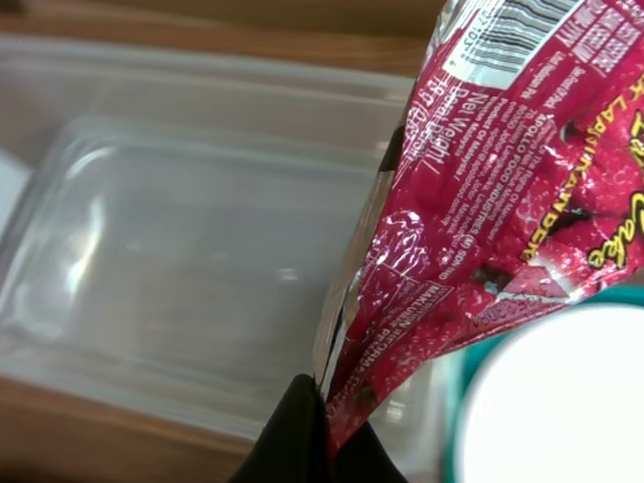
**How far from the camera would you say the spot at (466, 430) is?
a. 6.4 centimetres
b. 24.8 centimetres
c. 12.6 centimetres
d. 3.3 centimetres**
b

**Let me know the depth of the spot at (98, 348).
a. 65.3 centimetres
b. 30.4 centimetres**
b

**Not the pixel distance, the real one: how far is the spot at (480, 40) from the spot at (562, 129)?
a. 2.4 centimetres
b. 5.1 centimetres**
a

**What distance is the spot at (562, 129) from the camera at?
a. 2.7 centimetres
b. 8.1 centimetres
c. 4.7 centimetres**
b

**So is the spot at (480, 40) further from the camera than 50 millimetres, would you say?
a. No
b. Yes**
b

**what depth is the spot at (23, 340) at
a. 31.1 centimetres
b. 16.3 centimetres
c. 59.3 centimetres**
a

